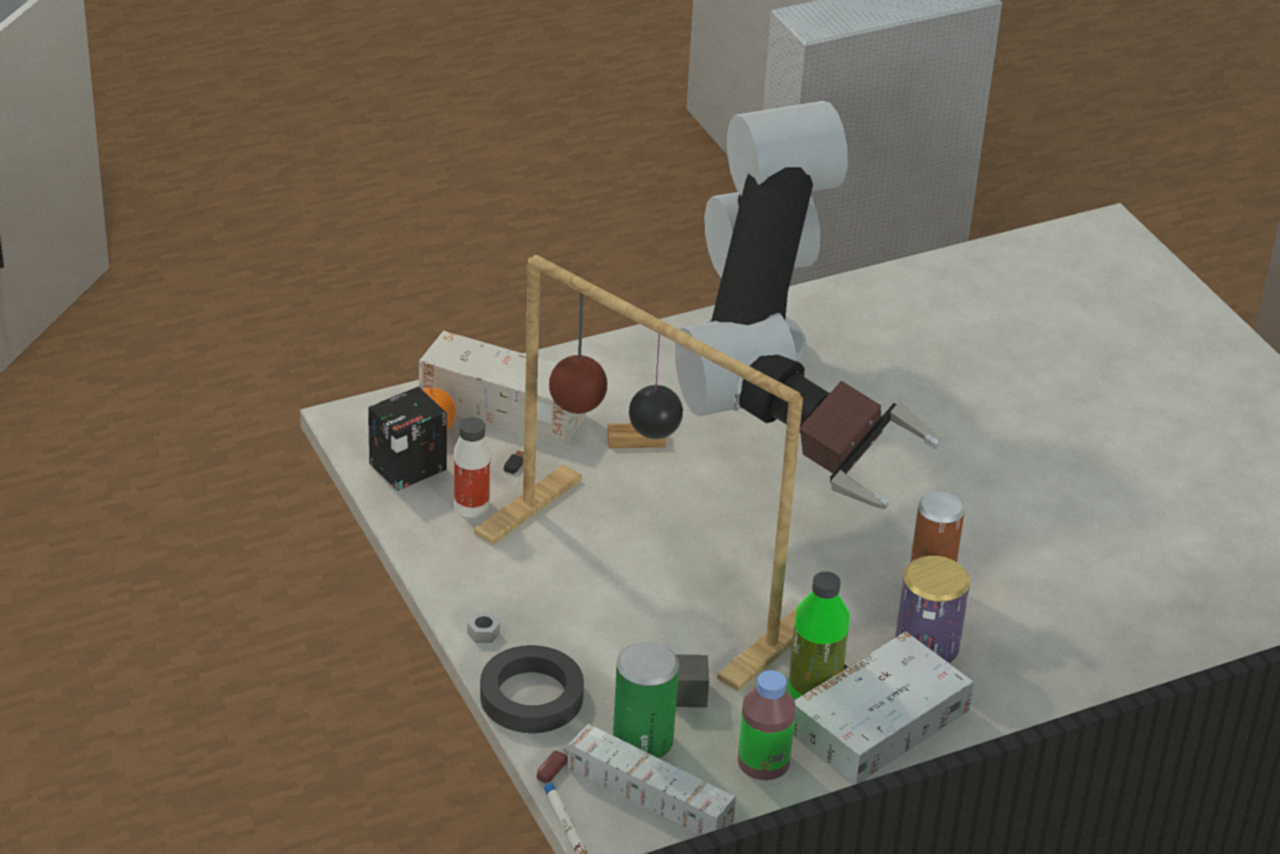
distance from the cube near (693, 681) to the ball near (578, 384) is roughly 0.36 m
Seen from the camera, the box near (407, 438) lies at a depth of 3.27 m.
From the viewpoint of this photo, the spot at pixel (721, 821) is 2.89 m away.
